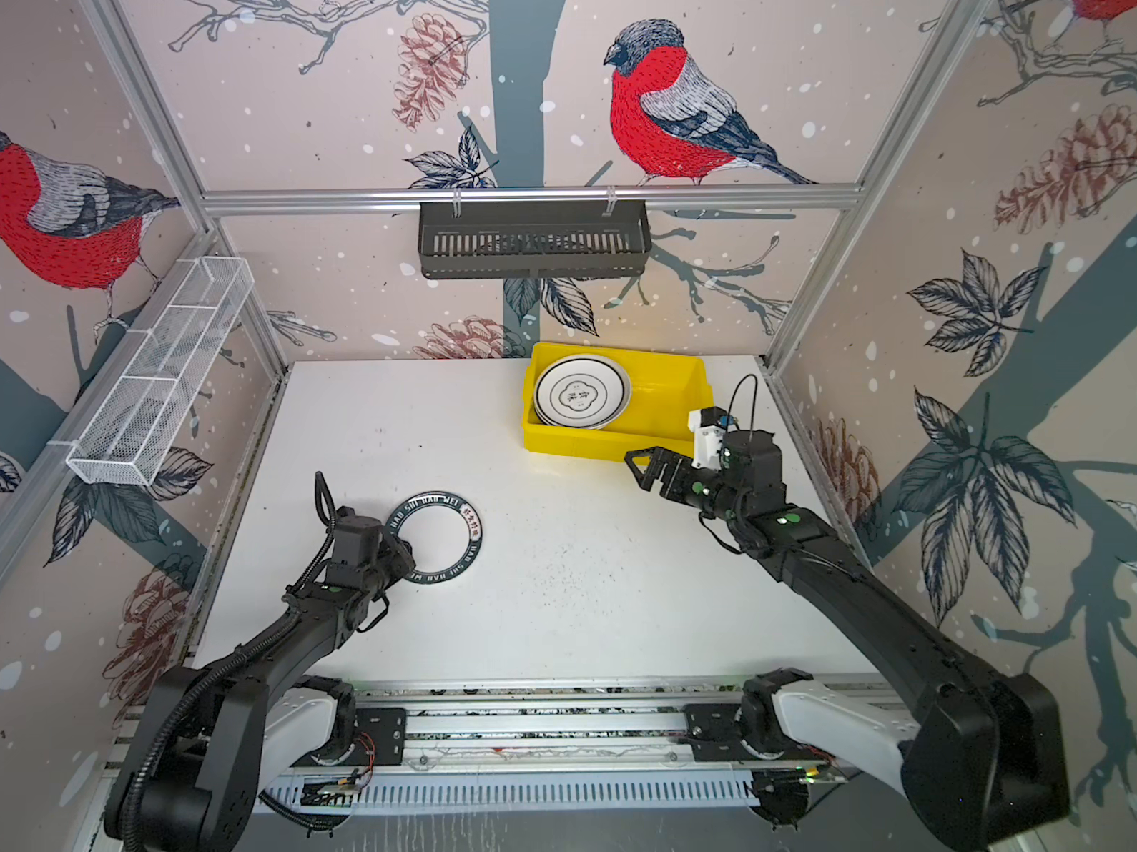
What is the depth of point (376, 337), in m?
1.24
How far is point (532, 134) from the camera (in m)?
0.92
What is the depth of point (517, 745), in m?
0.74
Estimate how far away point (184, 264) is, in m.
0.91
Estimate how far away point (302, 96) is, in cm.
83.8
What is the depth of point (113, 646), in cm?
75.7
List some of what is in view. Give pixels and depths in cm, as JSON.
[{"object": "white plate black rings", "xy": [576, 392], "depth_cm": 110.6}, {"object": "aluminium rail frame", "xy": [549, 726], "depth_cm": 76.2}, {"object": "white wire mesh basket", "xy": [135, 424], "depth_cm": 73.3}]
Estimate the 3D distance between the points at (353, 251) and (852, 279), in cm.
100.7
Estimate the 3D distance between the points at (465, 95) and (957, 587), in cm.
108.1
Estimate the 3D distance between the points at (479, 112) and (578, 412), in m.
0.58
